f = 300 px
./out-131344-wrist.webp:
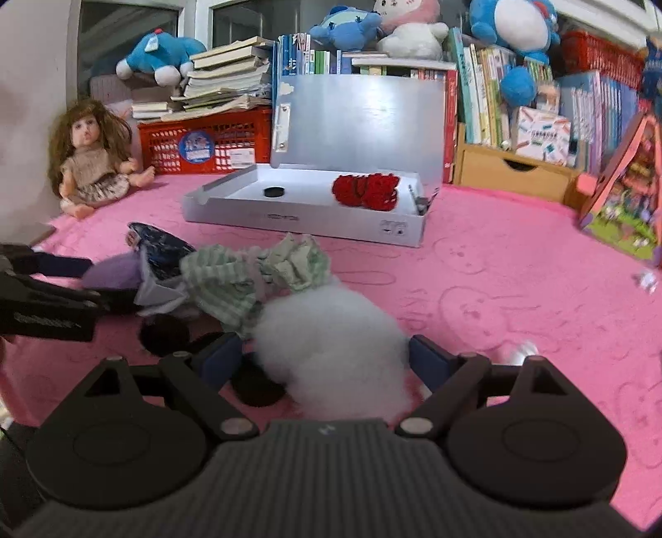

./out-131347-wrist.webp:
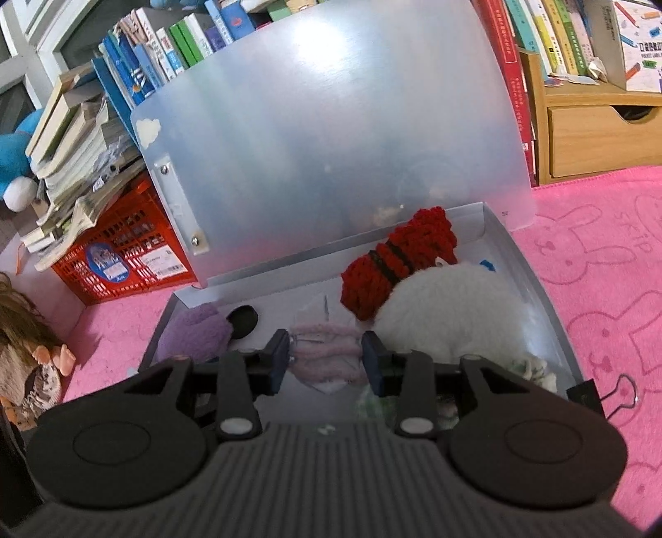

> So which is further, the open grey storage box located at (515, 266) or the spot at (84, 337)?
That would be the spot at (84, 337).
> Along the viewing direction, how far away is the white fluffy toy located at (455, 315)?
Roughly 5.5 inches from the viewpoint.
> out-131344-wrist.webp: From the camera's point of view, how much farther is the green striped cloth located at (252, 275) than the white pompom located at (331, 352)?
About 1.8 inches.
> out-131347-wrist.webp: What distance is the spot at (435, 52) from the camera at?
Somewhere near 7.1 inches.
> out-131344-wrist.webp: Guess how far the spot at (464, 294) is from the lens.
9.5 inches, roughly.
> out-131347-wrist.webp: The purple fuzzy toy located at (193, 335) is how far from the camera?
Estimated at 8.8 inches.
